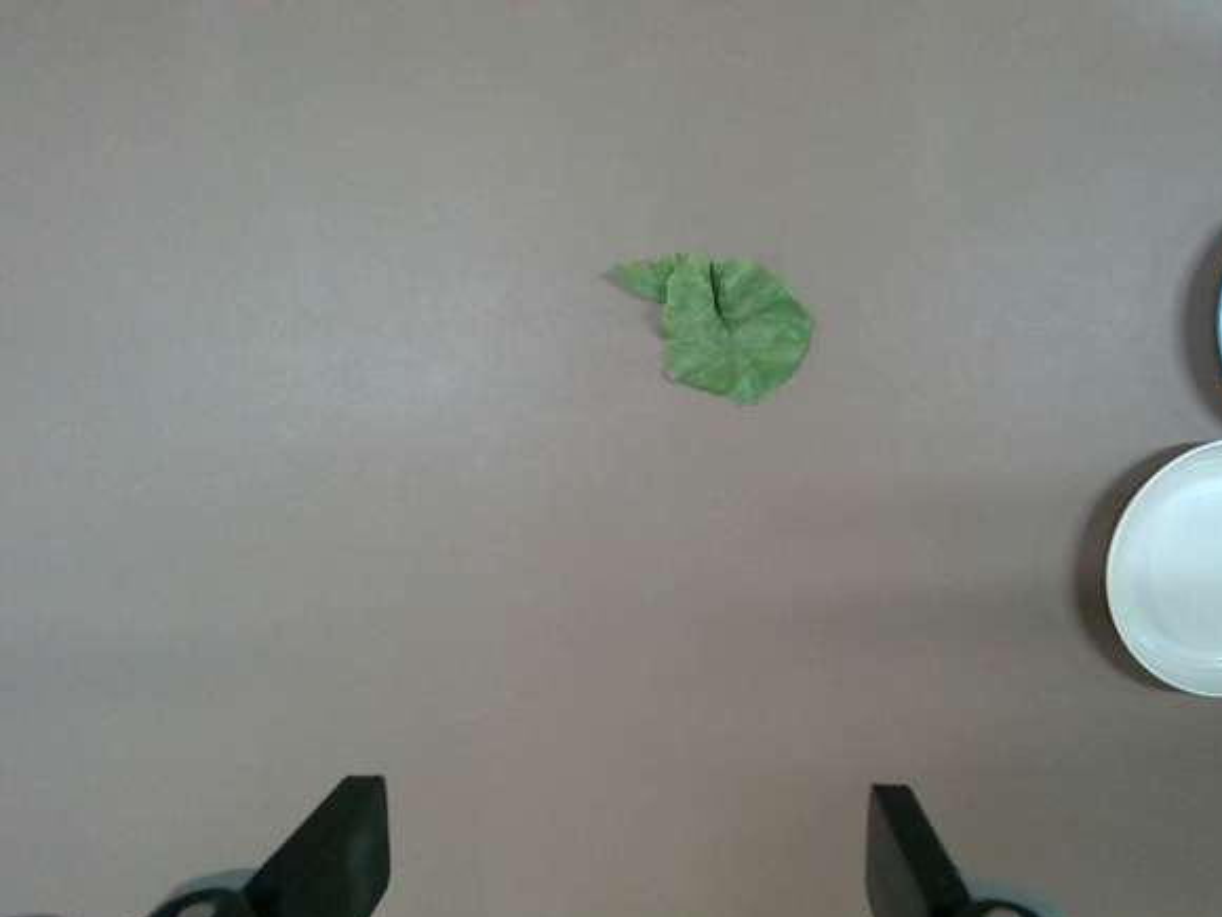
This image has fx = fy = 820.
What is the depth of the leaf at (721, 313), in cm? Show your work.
Physical size: about 11.5 cm
Opposite edges: (693, 256), (764, 397)
Size in the image = sqrt((764 - 693)^2 + (397 - 256)^2) = 158 px
Distance = focal length * physical size / size in the image = 820 * 11.5 / 158 = 59.7 cm
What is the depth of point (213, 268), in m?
0.603
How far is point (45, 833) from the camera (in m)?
0.660
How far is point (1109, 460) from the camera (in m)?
0.622
